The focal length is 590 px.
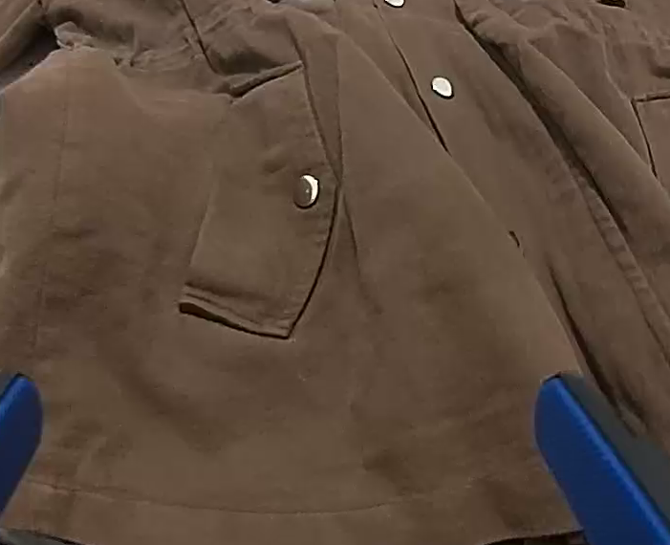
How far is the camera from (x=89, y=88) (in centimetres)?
28.6

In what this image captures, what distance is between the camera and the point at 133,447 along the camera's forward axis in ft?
0.774

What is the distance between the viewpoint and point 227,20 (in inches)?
14.78

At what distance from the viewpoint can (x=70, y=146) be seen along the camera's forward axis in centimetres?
27.2

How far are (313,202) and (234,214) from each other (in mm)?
41

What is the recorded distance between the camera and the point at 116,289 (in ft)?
0.860

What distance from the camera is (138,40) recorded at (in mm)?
386

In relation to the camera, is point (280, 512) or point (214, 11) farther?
point (214, 11)

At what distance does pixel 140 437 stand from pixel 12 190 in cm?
13.6

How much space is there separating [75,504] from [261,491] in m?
0.080

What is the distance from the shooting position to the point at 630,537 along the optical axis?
8.3 centimetres

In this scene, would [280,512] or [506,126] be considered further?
[506,126]

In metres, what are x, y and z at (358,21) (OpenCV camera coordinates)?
(0.019, -0.179, 0.396)

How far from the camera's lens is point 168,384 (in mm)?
251

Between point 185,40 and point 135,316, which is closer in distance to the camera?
point 135,316

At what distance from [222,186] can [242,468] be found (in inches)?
5.91

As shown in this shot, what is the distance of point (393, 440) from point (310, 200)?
127 millimetres

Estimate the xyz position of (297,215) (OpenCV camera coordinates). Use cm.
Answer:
(-1.9, -2.8, 29.2)

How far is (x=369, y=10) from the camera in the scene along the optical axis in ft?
1.325

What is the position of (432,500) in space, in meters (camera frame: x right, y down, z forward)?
(0.039, 0.091, 0.220)

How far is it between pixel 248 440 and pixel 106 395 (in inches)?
2.61
